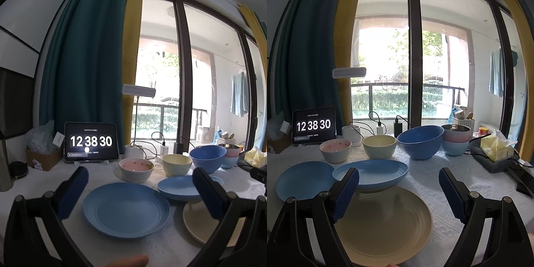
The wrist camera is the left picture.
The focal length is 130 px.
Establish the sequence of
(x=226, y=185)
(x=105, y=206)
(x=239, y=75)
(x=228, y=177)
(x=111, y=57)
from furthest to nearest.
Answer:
(x=239, y=75)
(x=111, y=57)
(x=228, y=177)
(x=226, y=185)
(x=105, y=206)

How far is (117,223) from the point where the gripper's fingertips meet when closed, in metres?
0.172

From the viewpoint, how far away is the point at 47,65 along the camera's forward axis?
1.448 ft

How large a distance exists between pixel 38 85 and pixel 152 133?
1973mm

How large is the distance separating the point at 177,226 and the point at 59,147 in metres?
0.488

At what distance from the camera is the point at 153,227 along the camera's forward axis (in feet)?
0.660

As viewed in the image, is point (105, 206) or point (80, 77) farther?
point (80, 77)

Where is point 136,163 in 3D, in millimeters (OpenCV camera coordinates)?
(10, 110, 462)

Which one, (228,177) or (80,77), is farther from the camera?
(80,77)

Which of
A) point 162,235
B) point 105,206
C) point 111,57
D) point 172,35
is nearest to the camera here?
point 162,235

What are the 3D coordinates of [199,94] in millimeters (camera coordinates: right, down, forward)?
(1269, -750, 2096)

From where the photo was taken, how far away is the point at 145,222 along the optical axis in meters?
0.214

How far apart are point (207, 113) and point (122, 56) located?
2.235 m

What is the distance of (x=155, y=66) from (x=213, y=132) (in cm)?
171.9

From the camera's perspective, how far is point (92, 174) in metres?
0.418

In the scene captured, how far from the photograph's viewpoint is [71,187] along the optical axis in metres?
0.079

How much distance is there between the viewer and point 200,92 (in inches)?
82.15

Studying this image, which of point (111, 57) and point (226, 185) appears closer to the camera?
point (226, 185)

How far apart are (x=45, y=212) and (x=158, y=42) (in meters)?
2.498

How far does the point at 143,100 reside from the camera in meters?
2.107

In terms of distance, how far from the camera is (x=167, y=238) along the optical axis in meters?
0.170

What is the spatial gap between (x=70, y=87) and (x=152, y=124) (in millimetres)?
1795

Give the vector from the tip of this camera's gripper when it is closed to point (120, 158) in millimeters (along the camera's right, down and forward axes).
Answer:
(-68, 86, 473)

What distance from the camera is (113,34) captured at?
463 millimetres

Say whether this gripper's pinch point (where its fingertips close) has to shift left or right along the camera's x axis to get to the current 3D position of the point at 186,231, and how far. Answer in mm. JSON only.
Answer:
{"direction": "right", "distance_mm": 100}

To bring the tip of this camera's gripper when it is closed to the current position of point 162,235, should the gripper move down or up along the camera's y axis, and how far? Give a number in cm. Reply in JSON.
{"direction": "down", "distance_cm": 16.3}

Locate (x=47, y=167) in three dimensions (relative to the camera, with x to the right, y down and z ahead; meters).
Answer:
(-0.317, 0.125, 0.371)
